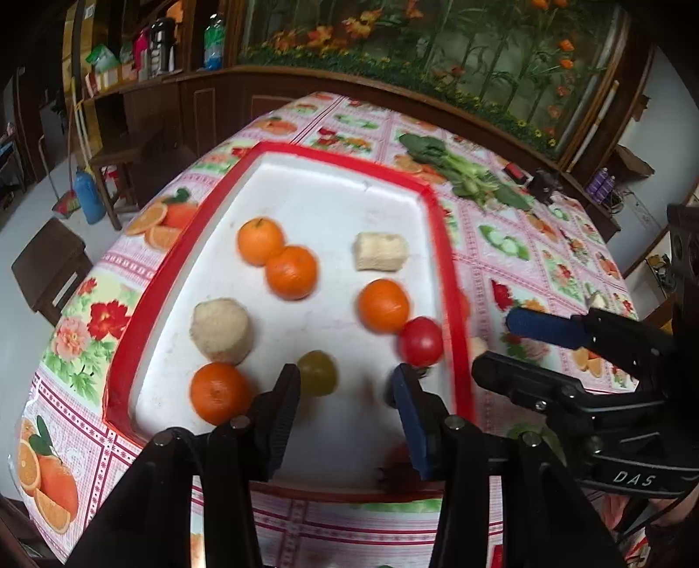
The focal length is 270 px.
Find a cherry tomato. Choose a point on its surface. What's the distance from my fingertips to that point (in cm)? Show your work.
Where the fingertips would meet: pixel (345, 370), depth ≈ 13.1 cm
Cherry tomato: pixel (420, 346), depth ≈ 15.7 cm
Forward = object depth - fingertip depth = 15.7 - 13.1 = 2.6 cm
Right of the fingertips ≈ 4.6 cm
Down from the fingertips ≈ -0.7 cm
Total distance = √(forward² + right² + down²) = √(2.6² + 4.6² + (-0.7)²) = 5.3 cm
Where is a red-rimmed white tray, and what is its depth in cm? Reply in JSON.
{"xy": [323, 198], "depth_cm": 25.6}
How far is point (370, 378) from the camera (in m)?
0.163
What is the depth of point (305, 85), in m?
0.909
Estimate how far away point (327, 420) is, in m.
0.143
